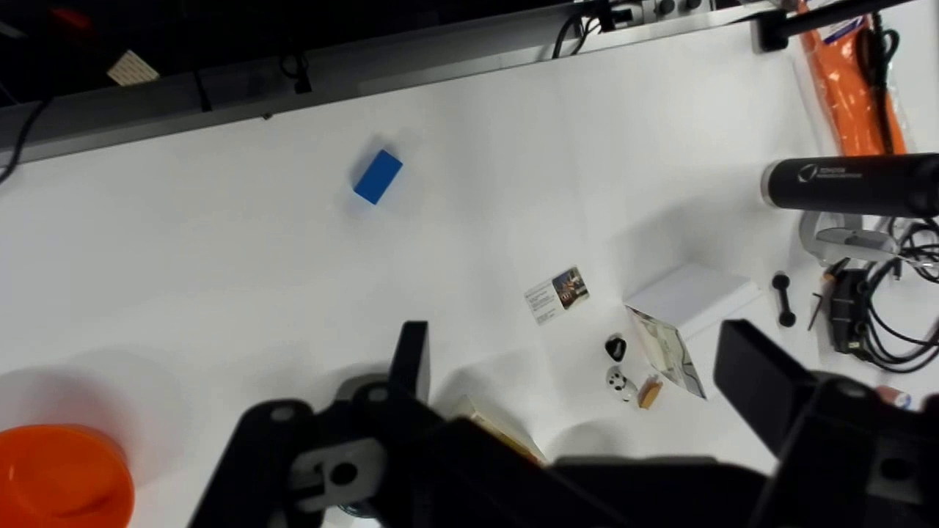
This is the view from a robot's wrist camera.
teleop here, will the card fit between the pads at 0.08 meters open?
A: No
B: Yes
B: Yes
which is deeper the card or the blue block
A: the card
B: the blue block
A: the card
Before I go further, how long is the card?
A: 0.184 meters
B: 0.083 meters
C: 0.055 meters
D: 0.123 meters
B: 0.083 meters
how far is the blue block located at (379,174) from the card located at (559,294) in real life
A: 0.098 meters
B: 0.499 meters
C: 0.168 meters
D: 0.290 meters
D: 0.290 meters
